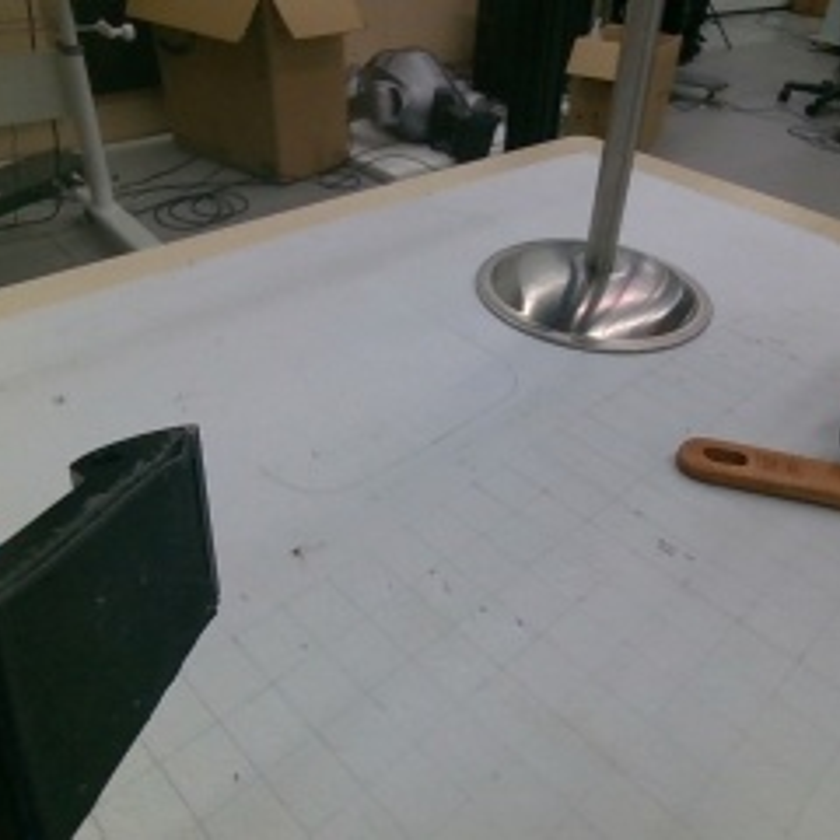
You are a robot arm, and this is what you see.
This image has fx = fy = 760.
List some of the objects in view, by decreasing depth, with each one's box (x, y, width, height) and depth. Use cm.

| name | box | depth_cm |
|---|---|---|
| cardboard box | [564, 24, 115, 126] | 261.6 |
| cardboard box | [130, 0, 234, 182] | 217.8 |
| metal pole stand | [476, 0, 234, 354] | 47.2 |

